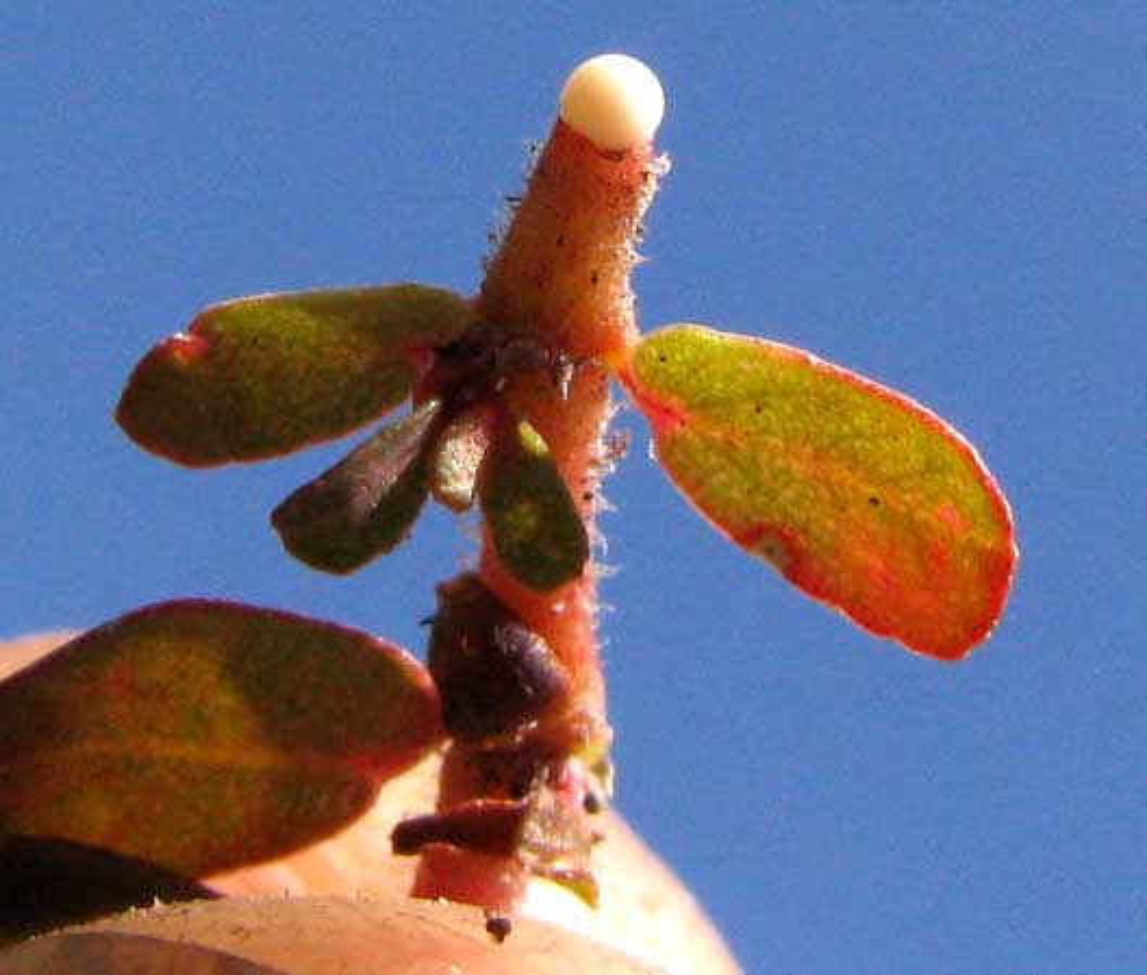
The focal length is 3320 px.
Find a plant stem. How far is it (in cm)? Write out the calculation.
Location: (572, 415)
Opposite edges: (507, 904), (585, 142)
Apparent size = √((585 - 507)² + (904 - 142)²) = 766 px
True size ≈ 1.1 cm
Distance from the camera = focal length · true size / apparent size = 3320 · 1.1 / 766 = 4.8 cm
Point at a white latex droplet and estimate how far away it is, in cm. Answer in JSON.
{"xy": [613, 103], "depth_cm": 4.7}
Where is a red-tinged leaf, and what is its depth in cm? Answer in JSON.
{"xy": [833, 483], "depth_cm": 4.9}
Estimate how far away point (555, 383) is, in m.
0.048
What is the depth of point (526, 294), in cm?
4.9
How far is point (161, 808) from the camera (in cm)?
4.9
